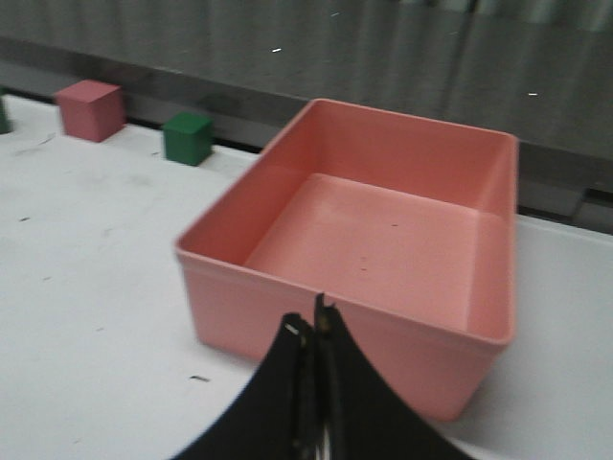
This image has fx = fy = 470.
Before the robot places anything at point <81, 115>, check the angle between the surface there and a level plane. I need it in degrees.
89°
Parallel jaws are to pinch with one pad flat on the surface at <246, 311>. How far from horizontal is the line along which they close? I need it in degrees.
3°
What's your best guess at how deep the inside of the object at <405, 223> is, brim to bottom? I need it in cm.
9.9 cm
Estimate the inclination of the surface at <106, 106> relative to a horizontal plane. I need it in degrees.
88°
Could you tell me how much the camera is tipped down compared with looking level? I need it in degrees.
38°
